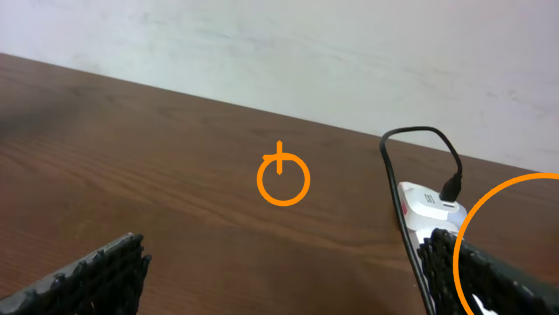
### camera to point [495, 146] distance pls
0.581 meters

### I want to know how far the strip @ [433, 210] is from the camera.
0.319 meters

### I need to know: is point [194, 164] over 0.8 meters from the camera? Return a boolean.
false

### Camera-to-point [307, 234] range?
0.330 meters

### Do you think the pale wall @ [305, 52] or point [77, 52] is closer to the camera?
the pale wall @ [305, 52]

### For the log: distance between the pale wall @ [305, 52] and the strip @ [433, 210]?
0.379 meters

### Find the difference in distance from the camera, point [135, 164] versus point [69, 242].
0.121 meters

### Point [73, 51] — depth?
0.648 meters

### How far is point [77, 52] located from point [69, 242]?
0.554 meters

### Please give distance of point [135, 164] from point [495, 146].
0.678 meters

